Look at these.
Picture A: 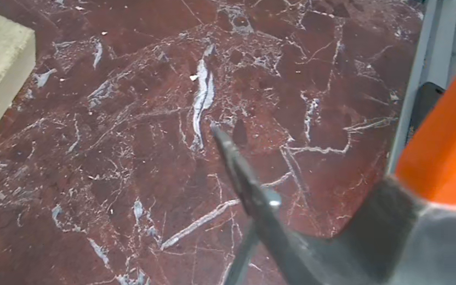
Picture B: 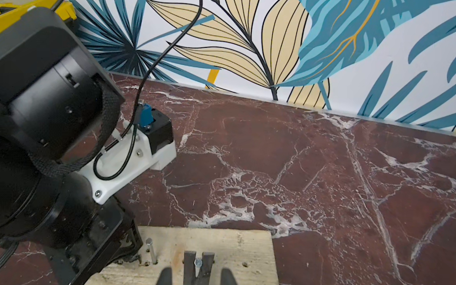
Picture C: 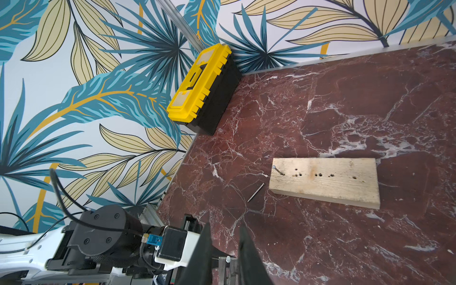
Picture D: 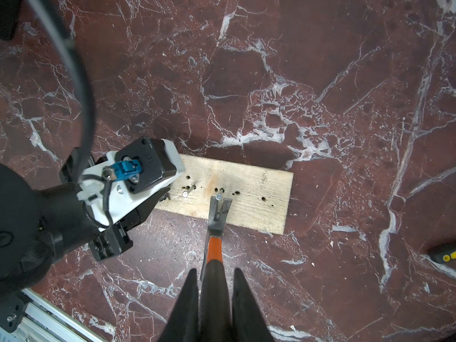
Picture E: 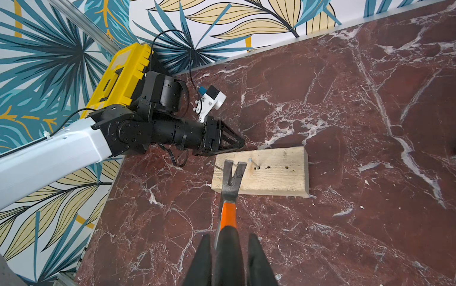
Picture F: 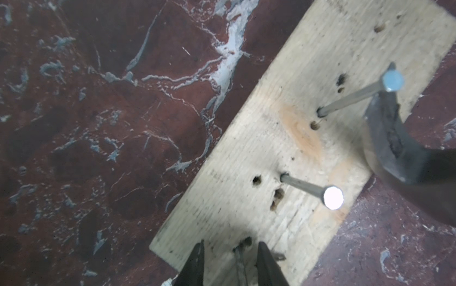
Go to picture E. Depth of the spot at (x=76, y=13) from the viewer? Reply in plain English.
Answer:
The camera is 668 millimeters from the spot at (x=76, y=13).
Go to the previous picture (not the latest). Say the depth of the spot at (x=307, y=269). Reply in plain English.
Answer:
It's 345 millimeters away.
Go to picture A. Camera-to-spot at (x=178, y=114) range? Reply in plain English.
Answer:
Close to 348 millimeters.
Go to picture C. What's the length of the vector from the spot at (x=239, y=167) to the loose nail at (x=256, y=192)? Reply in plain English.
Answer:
~104 millimeters
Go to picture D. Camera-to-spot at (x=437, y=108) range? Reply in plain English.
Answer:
Somewhere near 282 millimeters.
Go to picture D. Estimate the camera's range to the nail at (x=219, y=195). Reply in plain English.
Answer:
I'd estimate 242 millimeters.
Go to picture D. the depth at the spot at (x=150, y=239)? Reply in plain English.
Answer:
Approximately 319 millimeters.
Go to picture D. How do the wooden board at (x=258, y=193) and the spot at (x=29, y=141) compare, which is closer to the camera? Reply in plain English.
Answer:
The wooden board at (x=258, y=193).
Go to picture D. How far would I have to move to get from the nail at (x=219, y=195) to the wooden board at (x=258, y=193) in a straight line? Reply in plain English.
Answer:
Close to 57 millimeters.
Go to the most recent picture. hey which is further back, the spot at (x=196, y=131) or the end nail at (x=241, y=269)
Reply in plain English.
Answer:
The spot at (x=196, y=131) sits farther back.
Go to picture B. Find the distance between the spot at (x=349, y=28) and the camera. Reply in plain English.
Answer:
That's 498 millimeters.
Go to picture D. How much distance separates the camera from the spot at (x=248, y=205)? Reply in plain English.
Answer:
I'd estimate 266 millimeters.
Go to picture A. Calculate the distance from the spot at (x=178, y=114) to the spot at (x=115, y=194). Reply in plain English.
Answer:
Best guess: 101 millimeters.
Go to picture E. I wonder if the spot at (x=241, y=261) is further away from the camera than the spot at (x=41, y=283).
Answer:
no
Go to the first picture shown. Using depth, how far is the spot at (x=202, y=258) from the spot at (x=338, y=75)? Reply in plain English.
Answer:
About 273 millimeters.
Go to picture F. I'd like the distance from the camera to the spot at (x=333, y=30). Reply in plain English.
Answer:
Approximately 105 millimeters.
